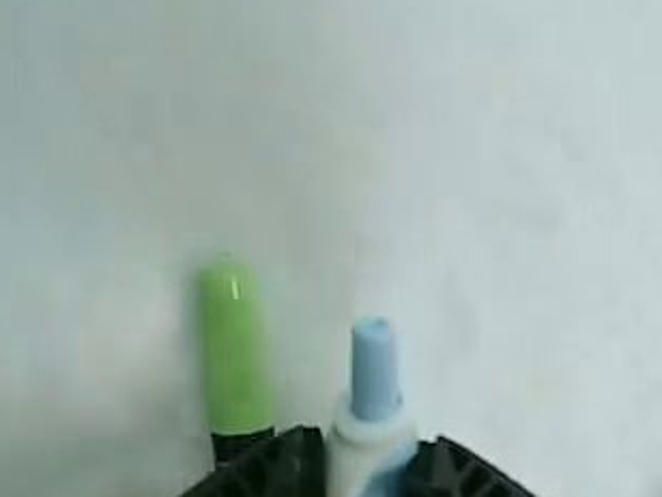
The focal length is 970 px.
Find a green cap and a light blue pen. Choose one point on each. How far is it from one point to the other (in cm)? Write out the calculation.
Green cap: pixel (239, 388), depth ≈ 16.7 cm
Light blue pen: pixel (372, 442), depth ≈ 13.3 cm
Offset across the image ≈ 2.5 cm
Depth offset = 16.7 − 13.3 = 3.4 cm
Distance = √(offset across the image² + depth offset²) = √(2.5² + 3.4²) = 4.2 cm
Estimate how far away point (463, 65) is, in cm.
16.1
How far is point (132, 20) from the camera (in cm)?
16.0
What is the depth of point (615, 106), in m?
0.162
